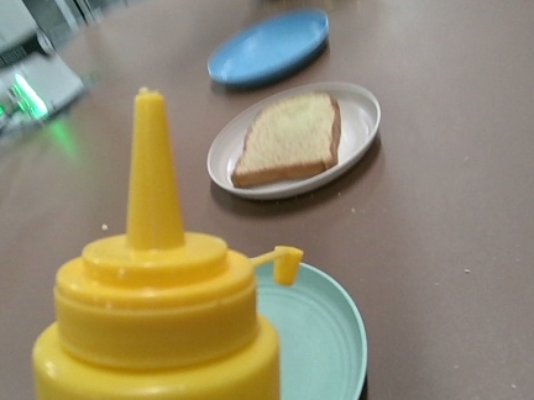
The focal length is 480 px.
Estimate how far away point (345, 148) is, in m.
0.500
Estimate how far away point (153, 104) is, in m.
0.095
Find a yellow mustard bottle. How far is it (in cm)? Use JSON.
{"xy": [157, 359], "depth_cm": 8.2}
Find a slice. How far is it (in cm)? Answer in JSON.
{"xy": [292, 138], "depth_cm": 52.9}
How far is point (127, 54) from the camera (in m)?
1.098
